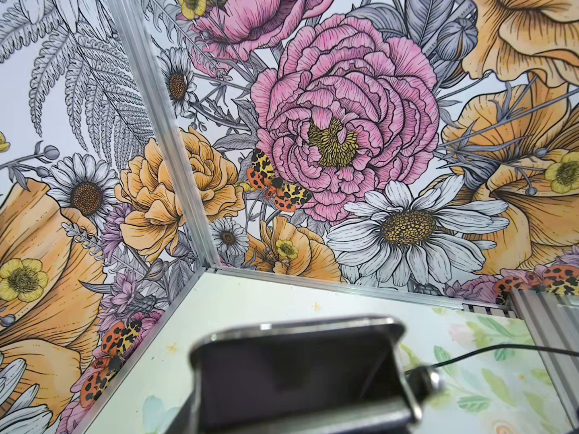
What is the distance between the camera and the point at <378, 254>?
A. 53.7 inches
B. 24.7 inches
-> B.
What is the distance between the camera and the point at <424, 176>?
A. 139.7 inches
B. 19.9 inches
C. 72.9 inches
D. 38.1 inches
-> B.
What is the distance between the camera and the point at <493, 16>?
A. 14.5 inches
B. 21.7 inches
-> A.
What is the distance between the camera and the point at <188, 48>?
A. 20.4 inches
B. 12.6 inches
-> A.
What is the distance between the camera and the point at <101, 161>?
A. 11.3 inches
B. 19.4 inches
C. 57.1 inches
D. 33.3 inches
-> B.
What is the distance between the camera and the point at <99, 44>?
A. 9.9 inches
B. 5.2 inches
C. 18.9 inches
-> C.
